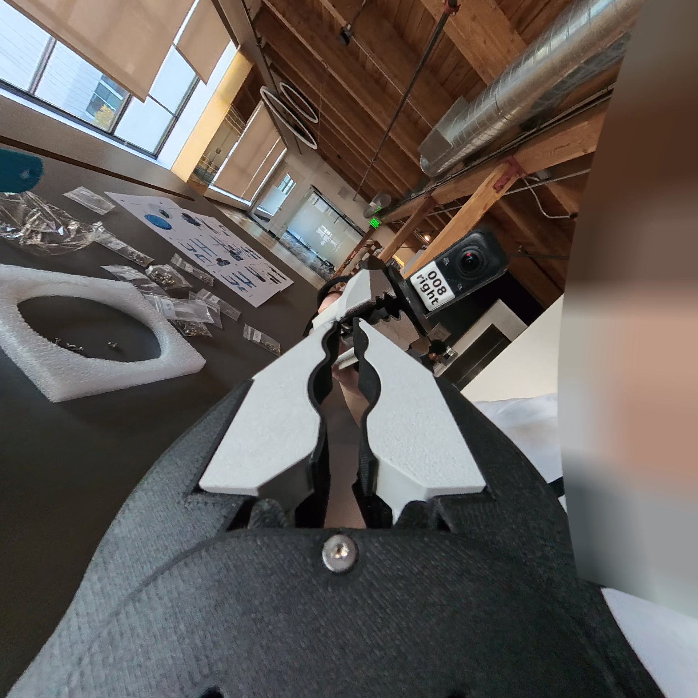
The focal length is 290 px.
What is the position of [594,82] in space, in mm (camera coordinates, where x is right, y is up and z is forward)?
(1636, 1771, 1948)

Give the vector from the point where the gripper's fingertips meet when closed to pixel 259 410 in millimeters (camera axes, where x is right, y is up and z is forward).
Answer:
(-25, -32, -69)

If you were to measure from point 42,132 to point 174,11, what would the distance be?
5281 mm

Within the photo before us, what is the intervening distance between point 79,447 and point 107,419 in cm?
2.5

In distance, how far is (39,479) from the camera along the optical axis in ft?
0.460

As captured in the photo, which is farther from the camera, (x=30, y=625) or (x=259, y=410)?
(x=30, y=625)

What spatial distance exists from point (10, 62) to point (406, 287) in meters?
5.159

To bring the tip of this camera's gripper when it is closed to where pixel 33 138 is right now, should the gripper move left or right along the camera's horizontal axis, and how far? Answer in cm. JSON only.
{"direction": "left", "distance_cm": 46.7}

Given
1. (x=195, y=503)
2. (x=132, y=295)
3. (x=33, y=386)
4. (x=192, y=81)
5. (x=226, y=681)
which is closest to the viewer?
(x=226, y=681)

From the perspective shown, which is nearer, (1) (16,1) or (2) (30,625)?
(2) (30,625)

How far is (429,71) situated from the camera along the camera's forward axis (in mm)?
3286

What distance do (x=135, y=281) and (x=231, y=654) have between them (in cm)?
37.0

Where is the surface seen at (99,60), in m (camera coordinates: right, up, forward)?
(-2.894, 3.340, 3.391)

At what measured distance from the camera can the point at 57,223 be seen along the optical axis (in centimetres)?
30.3

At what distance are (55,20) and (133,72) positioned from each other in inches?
40.54

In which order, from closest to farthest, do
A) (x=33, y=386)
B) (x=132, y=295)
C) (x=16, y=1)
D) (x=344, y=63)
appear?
1. (x=33, y=386)
2. (x=132, y=295)
3. (x=16, y=1)
4. (x=344, y=63)

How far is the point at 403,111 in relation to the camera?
13.998 ft

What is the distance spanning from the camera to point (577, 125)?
188.8 centimetres

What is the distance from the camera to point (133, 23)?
3.408 metres

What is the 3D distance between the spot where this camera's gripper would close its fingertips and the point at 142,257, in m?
0.358

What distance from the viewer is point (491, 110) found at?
2119 mm

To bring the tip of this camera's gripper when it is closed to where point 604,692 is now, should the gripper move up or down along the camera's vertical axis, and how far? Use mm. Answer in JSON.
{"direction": "down", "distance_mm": 58}

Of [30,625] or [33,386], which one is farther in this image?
[33,386]

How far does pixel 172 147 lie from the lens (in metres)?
4.971

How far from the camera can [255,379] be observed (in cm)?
9.6

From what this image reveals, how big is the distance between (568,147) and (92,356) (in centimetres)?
290.1

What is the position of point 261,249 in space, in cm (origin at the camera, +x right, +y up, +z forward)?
(-28.8, 32.9, 96.9)
